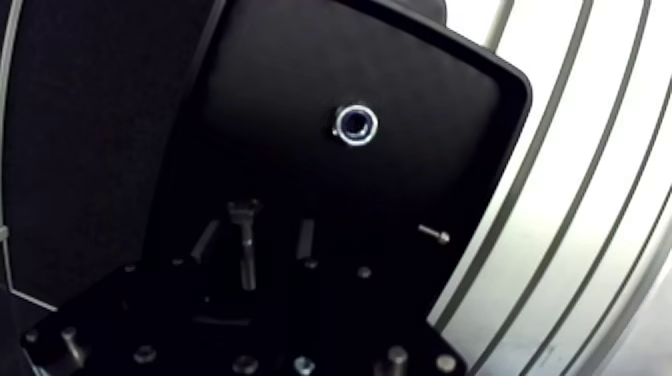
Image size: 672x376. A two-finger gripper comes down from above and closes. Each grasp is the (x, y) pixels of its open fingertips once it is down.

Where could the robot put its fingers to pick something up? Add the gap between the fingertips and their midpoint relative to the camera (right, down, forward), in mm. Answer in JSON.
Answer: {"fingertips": [[321, 154], [381, 88]], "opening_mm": 41, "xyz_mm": [8, -35, 171]}

